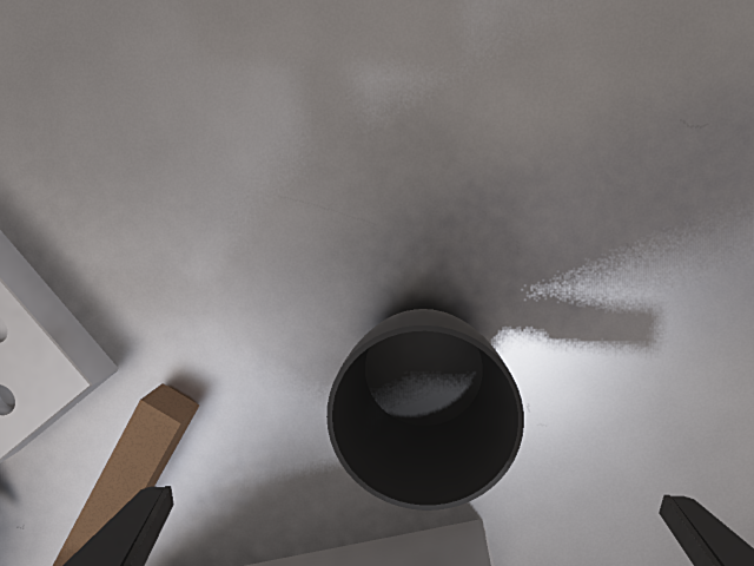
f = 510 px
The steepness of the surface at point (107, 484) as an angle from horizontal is 0 deg.
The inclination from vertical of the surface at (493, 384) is 10 deg.
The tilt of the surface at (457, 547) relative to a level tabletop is 90 deg.
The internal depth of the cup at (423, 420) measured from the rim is 3.7 centimeters.
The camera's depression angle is 79 deg.
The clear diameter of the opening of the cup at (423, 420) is 4.6 centimeters.
